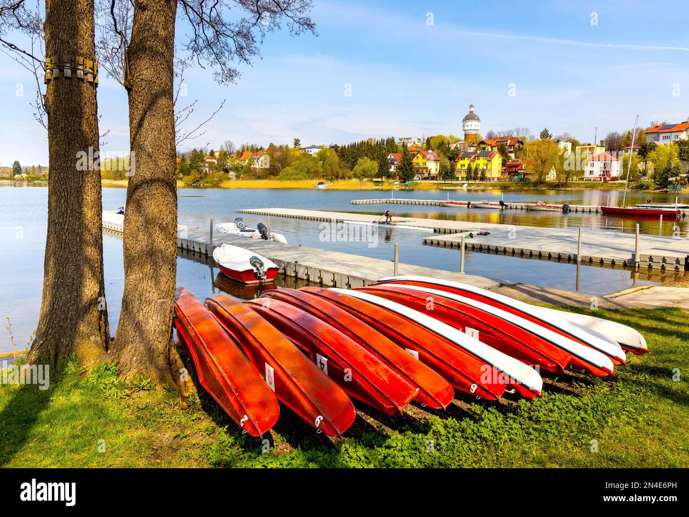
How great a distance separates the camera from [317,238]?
89.4 feet

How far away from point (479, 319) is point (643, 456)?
7.55 ft

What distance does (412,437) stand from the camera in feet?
13.8

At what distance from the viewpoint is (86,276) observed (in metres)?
5.53

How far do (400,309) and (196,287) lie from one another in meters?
11.5

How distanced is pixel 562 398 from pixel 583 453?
3.63 feet

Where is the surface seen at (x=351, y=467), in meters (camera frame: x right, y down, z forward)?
(0.06, 1.73, 3.68)

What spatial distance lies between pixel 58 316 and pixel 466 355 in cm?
480

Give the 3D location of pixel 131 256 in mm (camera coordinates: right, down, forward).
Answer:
(-2483, -21, 5242)

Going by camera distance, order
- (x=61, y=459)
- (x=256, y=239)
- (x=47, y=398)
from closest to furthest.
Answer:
(x=61, y=459) < (x=47, y=398) < (x=256, y=239)

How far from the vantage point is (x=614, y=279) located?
1540 centimetres

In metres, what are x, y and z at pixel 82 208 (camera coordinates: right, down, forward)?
(-3.20, -0.61, 5.51)

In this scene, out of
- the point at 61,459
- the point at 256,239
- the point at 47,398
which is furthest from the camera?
the point at 256,239

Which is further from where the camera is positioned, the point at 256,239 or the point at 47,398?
the point at 256,239

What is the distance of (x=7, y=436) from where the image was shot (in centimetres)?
409

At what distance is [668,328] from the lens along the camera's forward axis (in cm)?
737

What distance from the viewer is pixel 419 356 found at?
499 cm

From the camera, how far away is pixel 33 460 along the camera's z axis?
3.72m

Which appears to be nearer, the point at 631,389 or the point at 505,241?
the point at 631,389

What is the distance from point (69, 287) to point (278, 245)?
15.3 m

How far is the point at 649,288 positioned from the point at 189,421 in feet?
37.7

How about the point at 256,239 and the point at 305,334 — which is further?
the point at 256,239

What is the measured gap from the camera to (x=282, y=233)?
3009 centimetres
